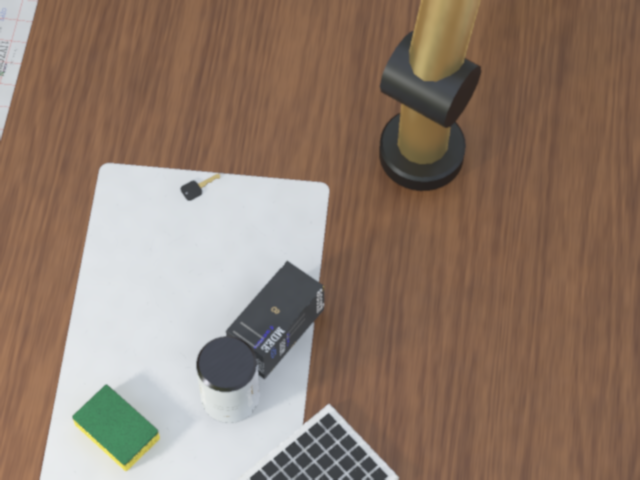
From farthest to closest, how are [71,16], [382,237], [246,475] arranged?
[71,16] > [382,237] > [246,475]

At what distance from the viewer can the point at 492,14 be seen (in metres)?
2.309

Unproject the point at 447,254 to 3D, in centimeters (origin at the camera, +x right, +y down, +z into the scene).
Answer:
(17.0, 1.9, 212.7)

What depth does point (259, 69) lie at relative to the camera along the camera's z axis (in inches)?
89.08

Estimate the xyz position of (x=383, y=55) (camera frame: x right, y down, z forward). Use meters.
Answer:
(0.090, -0.262, 2.275)

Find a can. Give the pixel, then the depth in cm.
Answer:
[228,379], 192.3 cm

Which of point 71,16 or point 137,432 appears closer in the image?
point 137,432

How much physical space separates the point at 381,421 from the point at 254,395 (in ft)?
0.548

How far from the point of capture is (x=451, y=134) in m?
2.173

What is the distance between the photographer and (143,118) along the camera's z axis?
2224 millimetres

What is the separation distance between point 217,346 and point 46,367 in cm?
25.1

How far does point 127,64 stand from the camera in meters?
2.265

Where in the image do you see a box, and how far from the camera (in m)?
(279,315), 2.005 m

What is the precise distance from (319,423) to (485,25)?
0.661 m

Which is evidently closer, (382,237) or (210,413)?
(210,413)

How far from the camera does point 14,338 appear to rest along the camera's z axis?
2067mm

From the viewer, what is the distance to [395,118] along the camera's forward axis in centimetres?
218.5

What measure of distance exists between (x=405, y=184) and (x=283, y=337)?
0.984 ft

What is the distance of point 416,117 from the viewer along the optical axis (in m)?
2.055
